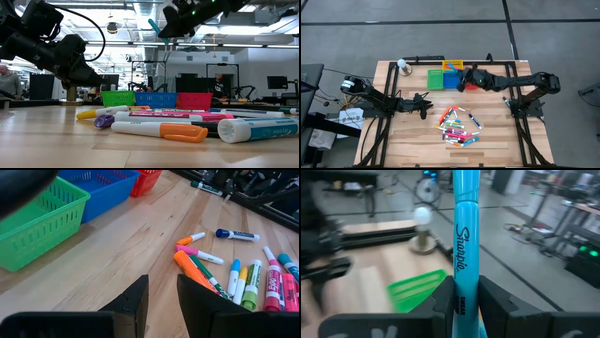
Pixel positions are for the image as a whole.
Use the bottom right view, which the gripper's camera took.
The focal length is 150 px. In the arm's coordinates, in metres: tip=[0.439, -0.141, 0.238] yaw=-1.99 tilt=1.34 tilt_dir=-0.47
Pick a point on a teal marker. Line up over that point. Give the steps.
Teal marker: pixel (465, 240)
Going straight down, the gripper lands at: (465, 280)
Offset right in the picture ≈ -0.009 m
Offset up in the picture ≈ -0.001 m
Picture right, in the arm's axes = (cos(yaw), sin(yaw)) = (cos(-1.99), sin(-1.99)) = (-0.407, -0.913)
Picture up, in the arm's axes = (-sin(yaw), cos(yaw)) = (0.913, -0.407)
Move = offset right · picture right + offset up · picture up = -0.009 · (-0.407, -0.913) + (-0.001) · (0.913, -0.407) = (0.003, 0.009) m
New position = tip + move = (0.439, -0.141) + (0.003, 0.009) = (0.442, -0.132) m
Distance to move = √(0.003² + 0.009²) = 0.009 m
Already lined up (within 0.02 m)? 0.009 < 0.02, so yes
